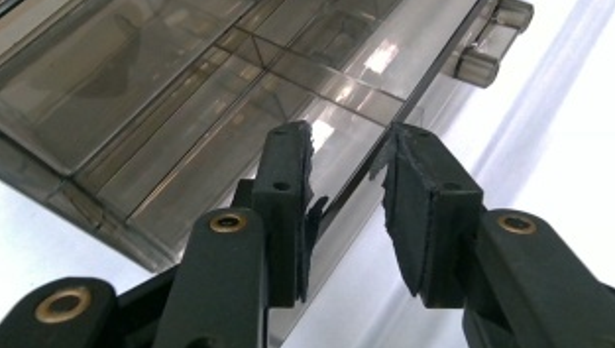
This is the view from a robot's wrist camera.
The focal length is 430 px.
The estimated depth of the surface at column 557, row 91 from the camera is 16.6 cm.
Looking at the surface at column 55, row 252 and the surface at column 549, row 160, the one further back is the surface at column 55, row 252.
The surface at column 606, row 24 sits 17.7 cm from the camera.
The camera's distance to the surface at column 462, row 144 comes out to 16.4 cm.
